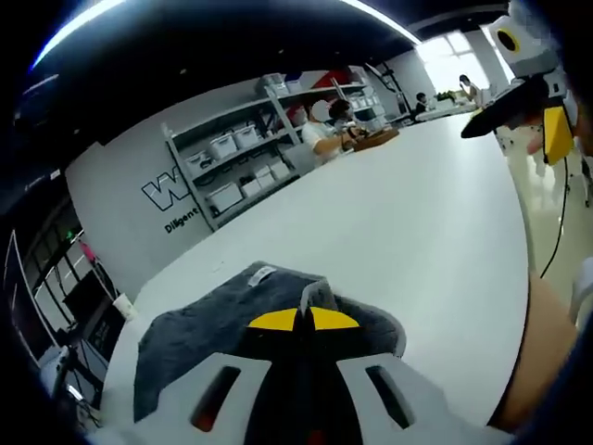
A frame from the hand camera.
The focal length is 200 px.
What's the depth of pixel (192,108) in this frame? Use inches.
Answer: Depth: 91 inches.
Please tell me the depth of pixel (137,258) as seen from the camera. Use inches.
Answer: The depth is 74 inches.
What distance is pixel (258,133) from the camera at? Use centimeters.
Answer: It's about 292 centimeters away.
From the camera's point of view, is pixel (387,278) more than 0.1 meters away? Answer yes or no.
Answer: yes
